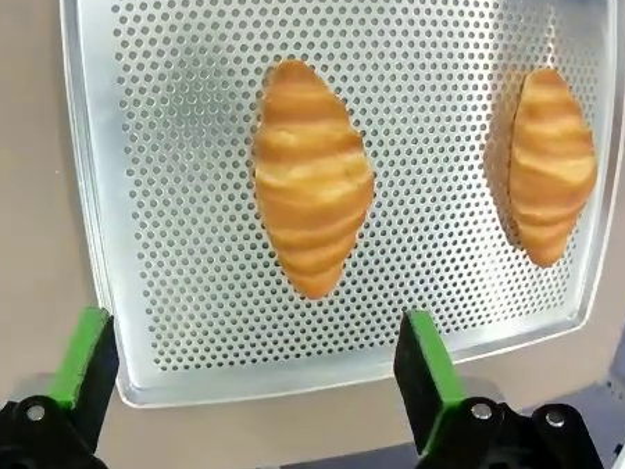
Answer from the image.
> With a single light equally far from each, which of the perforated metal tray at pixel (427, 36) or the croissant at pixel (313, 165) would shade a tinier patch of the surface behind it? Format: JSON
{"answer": "the croissant"}
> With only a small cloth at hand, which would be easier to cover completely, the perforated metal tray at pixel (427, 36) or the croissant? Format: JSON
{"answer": "the croissant"}
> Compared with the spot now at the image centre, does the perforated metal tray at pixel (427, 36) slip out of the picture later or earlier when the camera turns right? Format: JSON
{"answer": "later"}
